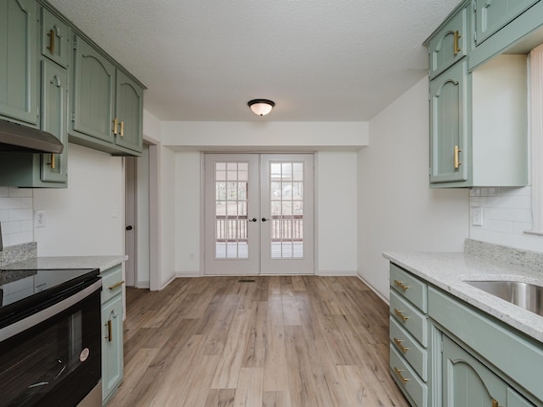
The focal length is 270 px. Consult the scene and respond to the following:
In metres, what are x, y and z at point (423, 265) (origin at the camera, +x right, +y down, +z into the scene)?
(0.89, 0.36, 1.61)

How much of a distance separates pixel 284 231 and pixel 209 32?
127 inches

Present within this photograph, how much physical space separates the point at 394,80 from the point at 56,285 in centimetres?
300

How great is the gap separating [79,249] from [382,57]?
297 centimetres

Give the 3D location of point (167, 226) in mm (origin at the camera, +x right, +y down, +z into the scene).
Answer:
(-1581, 357, 4028)

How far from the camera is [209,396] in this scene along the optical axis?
177 centimetres

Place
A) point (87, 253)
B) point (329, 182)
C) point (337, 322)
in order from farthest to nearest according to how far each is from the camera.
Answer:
point (329, 182) → point (337, 322) → point (87, 253)

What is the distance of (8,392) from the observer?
0.98 meters

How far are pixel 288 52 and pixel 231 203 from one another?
2.80 metres

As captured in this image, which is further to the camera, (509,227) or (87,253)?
(87,253)

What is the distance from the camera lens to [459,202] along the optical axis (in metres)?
2.12

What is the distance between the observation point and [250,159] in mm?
4448

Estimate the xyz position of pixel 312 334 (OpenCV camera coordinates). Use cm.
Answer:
(38, 125, 257)

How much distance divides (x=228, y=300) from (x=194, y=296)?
0.49 metres

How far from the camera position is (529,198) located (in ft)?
5.28

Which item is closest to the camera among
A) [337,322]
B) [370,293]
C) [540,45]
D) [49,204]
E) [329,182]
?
[540,45]

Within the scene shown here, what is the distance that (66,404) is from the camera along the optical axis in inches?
47.8

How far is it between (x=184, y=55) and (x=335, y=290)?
3310mm

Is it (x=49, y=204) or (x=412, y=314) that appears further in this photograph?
(x=49, y=204)

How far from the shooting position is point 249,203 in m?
4.47

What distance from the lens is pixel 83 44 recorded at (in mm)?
1800

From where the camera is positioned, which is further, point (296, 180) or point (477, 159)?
point (296, 180)

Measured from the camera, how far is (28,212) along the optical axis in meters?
1.78
